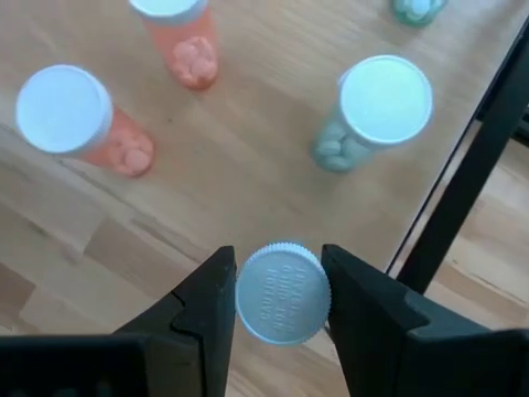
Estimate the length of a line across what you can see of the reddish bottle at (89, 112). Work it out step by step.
Real span ≈ 2.3 cm
Edge pixels: (77, 157), (99, 81)
Span in the image = √((99 − 77)² + (157 − 81)²) = 79 px
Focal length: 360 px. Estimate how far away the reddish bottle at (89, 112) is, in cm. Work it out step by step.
Depth = focal length × real span ÷ span in the image = 360 × 2.3 ÷ 79 = 10.5 cm
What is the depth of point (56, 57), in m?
0.167
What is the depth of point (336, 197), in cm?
16.0
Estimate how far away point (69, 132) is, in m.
0.102
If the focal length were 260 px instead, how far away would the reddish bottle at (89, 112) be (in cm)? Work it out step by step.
Depth = focal length × real span ÷ span in the image = 260 × 2.3 ÷ 79 = 7.6 cm
